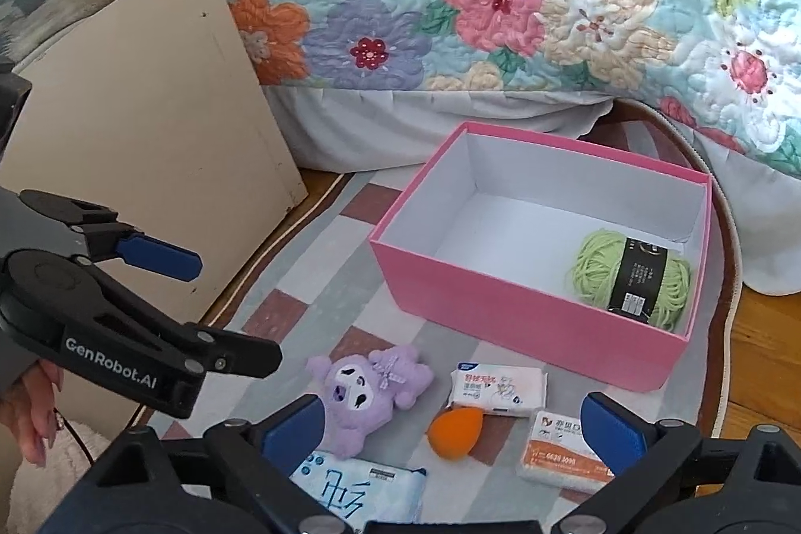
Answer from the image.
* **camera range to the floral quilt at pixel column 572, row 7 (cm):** 35.3
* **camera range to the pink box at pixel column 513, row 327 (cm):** 39.1
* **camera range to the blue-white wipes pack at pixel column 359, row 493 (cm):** 34.3
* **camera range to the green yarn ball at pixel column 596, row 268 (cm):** 39.2
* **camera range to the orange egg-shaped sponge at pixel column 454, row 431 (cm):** 35.8
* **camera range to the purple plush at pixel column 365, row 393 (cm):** 38.4
